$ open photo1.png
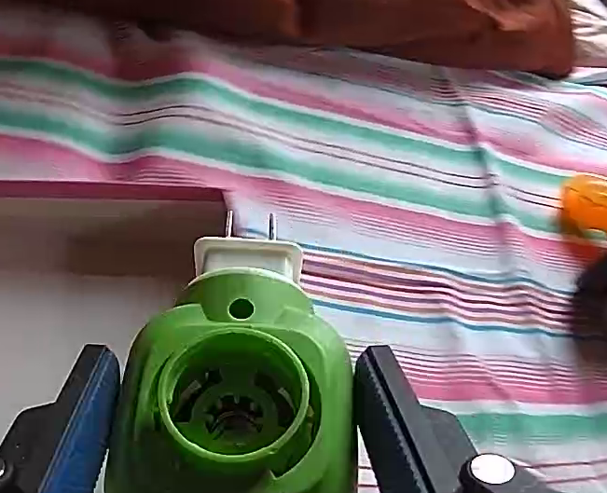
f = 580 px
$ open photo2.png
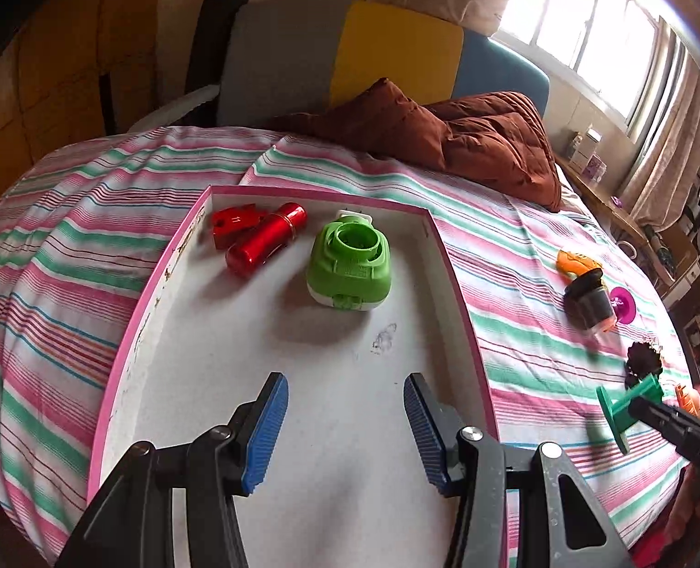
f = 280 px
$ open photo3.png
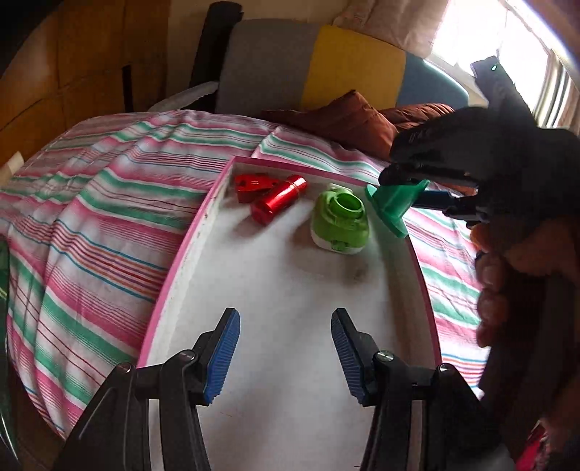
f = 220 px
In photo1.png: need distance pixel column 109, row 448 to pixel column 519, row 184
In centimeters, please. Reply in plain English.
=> That's roughly 31.6 centimeters.
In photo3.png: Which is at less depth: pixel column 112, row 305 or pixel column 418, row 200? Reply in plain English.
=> Pixel column 112, row 305 is closer.
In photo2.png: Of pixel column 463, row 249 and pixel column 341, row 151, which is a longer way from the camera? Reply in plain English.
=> That's pixel column 341, row 151.
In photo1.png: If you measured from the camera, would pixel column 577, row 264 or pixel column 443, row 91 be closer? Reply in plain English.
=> Pixel column 577, row 264.
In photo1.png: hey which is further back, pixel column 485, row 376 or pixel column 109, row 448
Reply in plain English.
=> That's pixel column 485, row 376.
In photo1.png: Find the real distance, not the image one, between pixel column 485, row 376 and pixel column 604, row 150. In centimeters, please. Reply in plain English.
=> roughly 28.3 centimeters
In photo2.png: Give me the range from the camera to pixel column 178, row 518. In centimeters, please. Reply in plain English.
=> About 8.0 centimeters from the camera.
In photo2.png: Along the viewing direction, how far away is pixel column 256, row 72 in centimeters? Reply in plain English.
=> Approximately 69.2 centimeters.
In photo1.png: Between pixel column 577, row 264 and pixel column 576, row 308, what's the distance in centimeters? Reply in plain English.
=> That's roughly 3.7 centimeters.
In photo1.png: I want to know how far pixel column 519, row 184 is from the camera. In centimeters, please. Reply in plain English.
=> Around 35.2 centimeters.
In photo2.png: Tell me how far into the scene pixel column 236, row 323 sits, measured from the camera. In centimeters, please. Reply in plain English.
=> About 16.0 centimeters.
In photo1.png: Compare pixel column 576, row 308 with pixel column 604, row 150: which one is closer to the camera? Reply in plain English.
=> I'd say pixel column 576, row 308.
